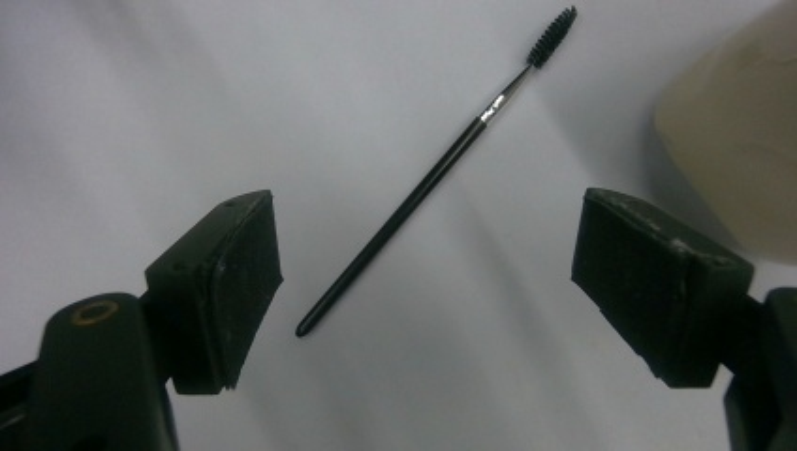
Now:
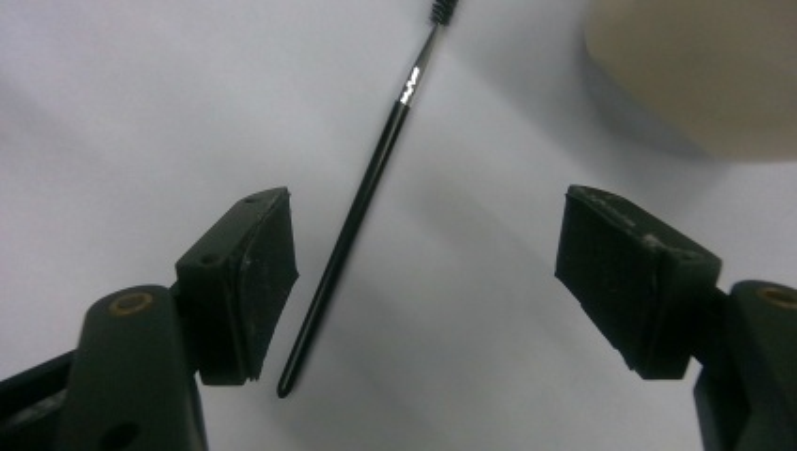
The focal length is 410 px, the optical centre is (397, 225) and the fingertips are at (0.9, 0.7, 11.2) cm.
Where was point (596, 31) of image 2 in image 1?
[666, 105]
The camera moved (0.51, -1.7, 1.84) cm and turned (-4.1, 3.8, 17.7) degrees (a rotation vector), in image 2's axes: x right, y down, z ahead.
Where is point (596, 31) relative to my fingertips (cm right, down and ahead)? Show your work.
Same point in image 1: (666, 105)
Lens distortion: small
Corrected for the turn = (666, 105) rotated by (4.1, -3.8, -17.7) degrees = (584, 6)
Shift in y = 6 − 31 = -25 px
Pixels from centre = 6 − 225 = -219 px
Depth = (focal length × move down − pixels from centre × move ahead) ÷ shift = (410 × (-1.7) − (-219) × 1.84) ÷ (-25) = (-697 − (-402.96)) ÷ (-25) = -294.04 ÷ (-25) = 11.8 cm
Right of the camera = (x − centre x) × depth ÷ focal length = (596 − 397) × 11.8 ÷ 410 = 5.7 cm
Down from the camera = (y − centre y) × depth ÷ focal length = (31 − 225) × 11.8 ÷ 410 = -5.6 cm
Offset = (right, down, depth) − fingertips = (5.7, -5.6, 11.8) − (0.9, 0.7, 11.2) = (4.8, -6.3, 0.6) cm
Is that point where the fingertips would close? no
